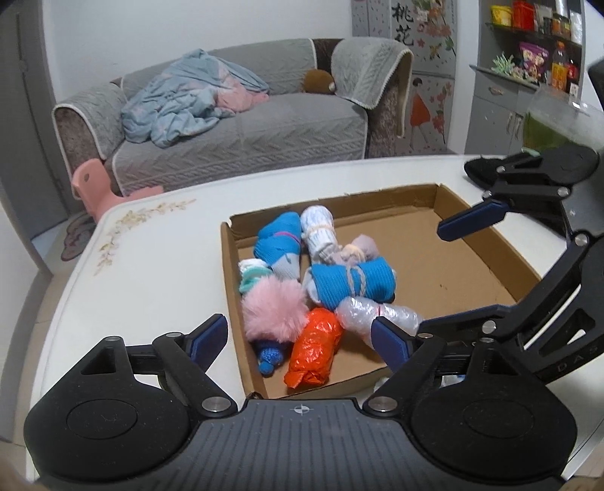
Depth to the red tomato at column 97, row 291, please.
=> Not in frame
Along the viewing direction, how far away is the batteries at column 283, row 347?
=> No batteries visible
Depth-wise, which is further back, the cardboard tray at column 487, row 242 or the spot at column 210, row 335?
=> The cardboard tray at column 487, row 242
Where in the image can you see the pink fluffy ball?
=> column 274, row 308
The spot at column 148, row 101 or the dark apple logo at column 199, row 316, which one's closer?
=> Dark apple logo not visible
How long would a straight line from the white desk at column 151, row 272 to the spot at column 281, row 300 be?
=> Approx. 226 millimeters
